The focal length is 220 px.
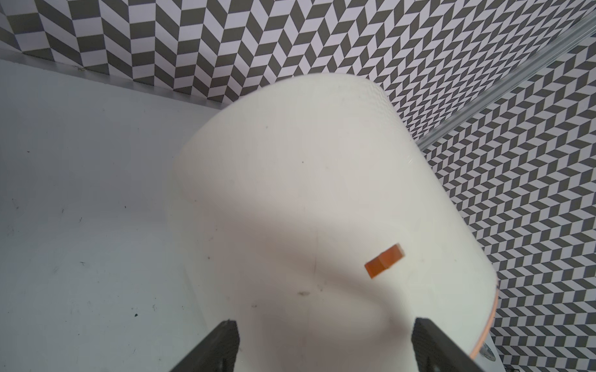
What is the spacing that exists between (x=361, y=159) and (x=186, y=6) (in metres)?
0.303

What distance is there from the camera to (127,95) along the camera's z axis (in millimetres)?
317

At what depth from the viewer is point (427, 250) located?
0.114 meters

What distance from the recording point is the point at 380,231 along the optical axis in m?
0.109

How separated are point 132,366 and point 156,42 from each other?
0.357m

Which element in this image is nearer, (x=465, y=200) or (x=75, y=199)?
(x=75, y=199)

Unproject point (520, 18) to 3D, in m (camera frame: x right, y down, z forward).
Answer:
(0.440, -0.312, 0.421)

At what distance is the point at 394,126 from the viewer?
156mm

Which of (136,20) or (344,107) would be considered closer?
(344,107)

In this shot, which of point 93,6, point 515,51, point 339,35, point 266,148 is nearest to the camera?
point 266,148

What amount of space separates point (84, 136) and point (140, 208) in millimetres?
101

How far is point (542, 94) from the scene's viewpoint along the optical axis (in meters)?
0.531

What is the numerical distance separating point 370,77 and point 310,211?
43.5 centimetres

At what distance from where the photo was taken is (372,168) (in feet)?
0.404

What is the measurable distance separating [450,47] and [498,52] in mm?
156

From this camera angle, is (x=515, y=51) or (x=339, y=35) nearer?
(x=339, y=35)

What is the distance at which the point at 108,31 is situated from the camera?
0.948ft

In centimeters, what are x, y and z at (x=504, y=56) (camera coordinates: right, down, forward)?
(49.0, -28.9, 50.3)

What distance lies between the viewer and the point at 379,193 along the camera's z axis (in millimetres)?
118

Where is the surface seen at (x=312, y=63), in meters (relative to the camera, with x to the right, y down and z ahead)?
(0.028, -0.201, 0.392)

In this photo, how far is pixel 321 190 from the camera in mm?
111

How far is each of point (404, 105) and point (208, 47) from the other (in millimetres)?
471

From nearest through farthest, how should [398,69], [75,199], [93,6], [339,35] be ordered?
[75,199], [93,6], [339,35], [398,69]
